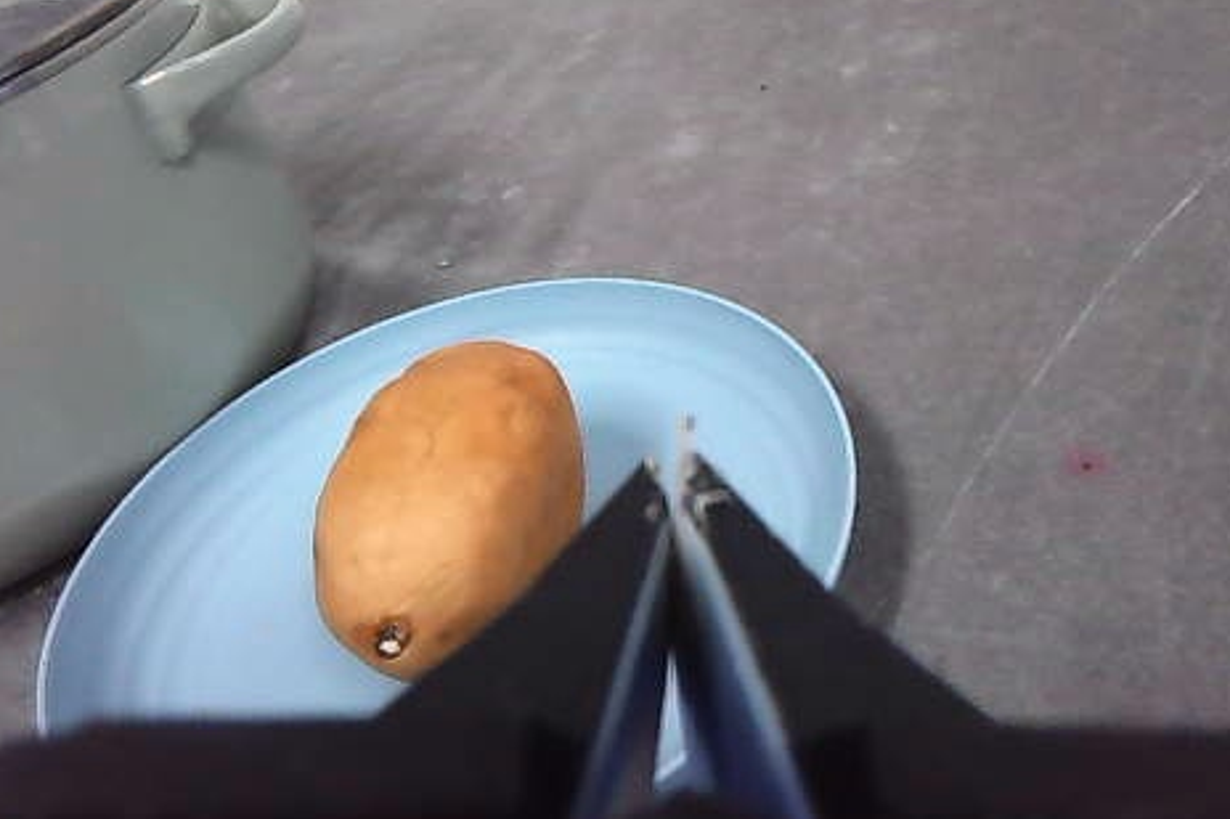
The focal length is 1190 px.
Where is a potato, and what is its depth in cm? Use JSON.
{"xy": [451, 499], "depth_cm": 25.3}
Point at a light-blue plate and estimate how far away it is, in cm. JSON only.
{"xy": [186, 618], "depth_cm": 30.7}
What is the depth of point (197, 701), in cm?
28.4
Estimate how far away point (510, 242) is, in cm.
46.2
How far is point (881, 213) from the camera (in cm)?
41.8
